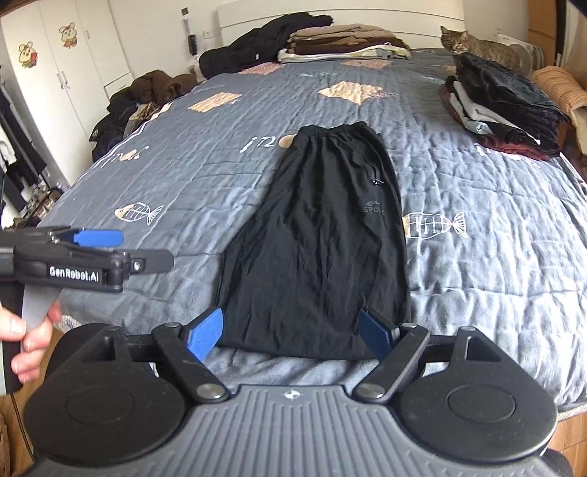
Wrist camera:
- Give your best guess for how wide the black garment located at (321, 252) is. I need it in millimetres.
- About 254 mm, judging by the image.
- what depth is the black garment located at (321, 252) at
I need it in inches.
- It's roughly 14.2 in from the lens.
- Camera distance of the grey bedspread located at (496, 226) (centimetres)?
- About 34.5 cm from the camera.
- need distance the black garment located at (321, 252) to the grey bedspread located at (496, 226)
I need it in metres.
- They're about 0.290 m apart.
